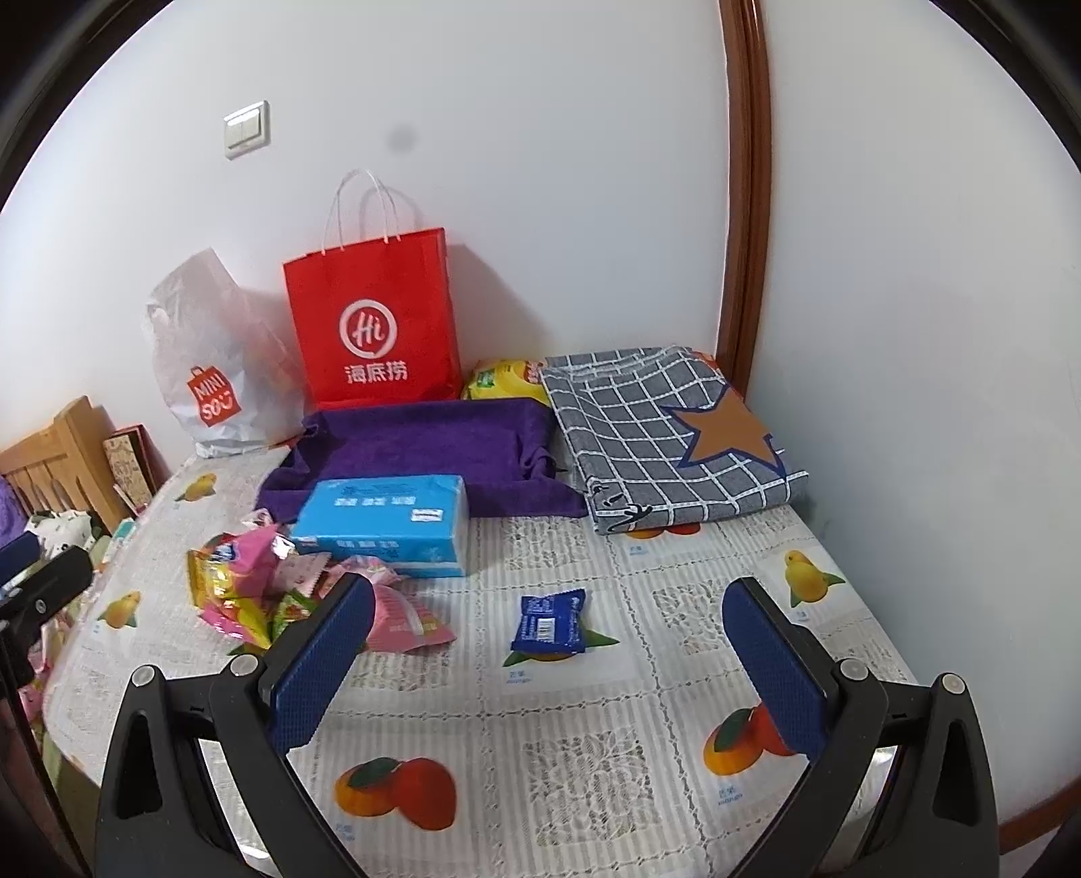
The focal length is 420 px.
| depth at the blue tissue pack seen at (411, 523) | 33 cm |
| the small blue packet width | 4 cm |
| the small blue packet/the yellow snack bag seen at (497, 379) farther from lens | the yellow snack bag |
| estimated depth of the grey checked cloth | 48 cm |
